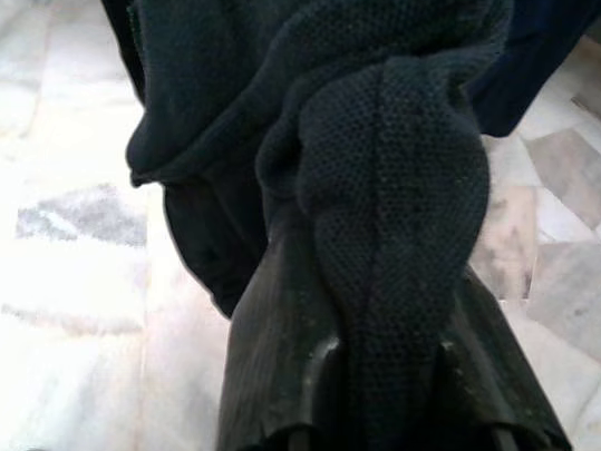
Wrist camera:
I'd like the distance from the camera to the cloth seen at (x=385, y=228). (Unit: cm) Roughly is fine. Depth: 6 cm.
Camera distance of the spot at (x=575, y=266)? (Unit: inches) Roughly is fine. Depth: 37 in.
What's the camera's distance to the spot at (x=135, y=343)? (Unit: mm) Maybe 755 mm.
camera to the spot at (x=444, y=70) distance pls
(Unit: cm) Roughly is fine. Around 6 cm.
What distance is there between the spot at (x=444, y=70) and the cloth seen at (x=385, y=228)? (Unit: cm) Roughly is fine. Best guess: 2 cm.
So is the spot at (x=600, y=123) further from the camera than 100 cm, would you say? yes
